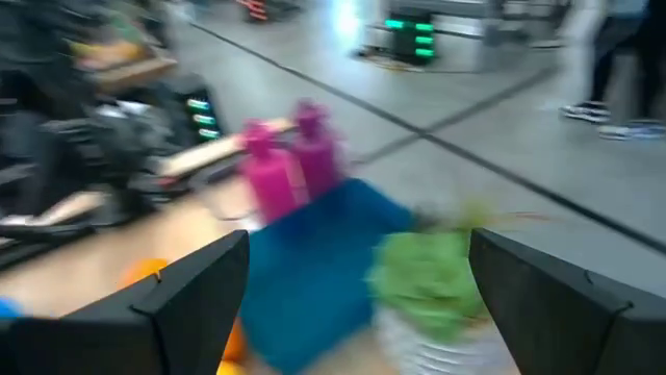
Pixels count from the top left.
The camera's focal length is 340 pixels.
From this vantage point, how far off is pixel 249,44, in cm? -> 481.8 cm.
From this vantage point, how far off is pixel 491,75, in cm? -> 301.1 cm.
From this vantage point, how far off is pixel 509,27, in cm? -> 324.2 cm.
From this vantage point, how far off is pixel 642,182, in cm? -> 171.2 cm.
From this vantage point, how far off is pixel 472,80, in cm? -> 298.7 cm.
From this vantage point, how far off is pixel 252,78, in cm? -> 370.3 cm.
